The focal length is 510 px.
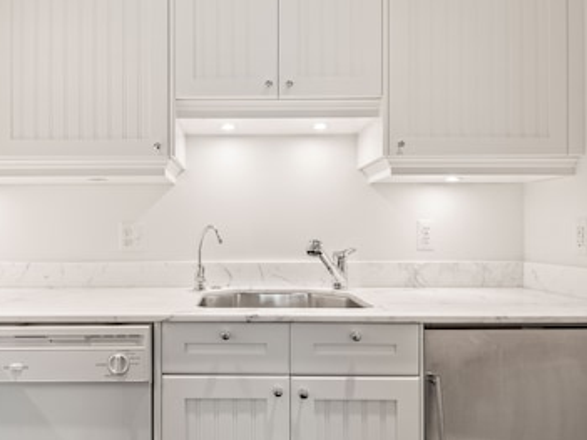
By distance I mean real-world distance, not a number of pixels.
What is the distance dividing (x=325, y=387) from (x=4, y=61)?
5.36 ft

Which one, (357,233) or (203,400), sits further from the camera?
(357,233)

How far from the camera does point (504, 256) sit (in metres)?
2.39

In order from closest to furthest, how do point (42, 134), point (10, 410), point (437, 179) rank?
point (10, 410)
point (42, 134)
point (437, 179)

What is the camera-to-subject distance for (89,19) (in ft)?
6.07

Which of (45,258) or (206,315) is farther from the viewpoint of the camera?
(45,258)

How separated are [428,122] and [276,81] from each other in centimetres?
59

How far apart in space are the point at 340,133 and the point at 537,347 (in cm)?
114

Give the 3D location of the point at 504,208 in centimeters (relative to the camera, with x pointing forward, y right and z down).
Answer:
(240, 91, -5)

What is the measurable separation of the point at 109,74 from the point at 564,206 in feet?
5.94

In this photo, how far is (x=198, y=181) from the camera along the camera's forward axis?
224 cm

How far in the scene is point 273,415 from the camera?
61.2 inches

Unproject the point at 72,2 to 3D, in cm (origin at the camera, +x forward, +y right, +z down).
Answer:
(185, -82, -81)

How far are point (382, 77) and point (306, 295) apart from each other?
91 centimetres

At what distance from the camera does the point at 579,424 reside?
5.38ft

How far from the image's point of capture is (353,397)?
62.1 inches

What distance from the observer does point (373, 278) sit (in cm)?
230

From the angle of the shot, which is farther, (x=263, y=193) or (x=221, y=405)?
(x=263, y=193)

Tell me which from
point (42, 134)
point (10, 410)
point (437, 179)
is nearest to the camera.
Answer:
point (10, 410)

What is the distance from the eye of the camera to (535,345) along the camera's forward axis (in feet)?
5.36

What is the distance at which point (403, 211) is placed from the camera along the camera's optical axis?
92.8 inches

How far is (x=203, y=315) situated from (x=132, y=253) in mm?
791

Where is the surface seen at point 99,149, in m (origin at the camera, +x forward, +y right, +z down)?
(1.85, -0.73, -0.26)
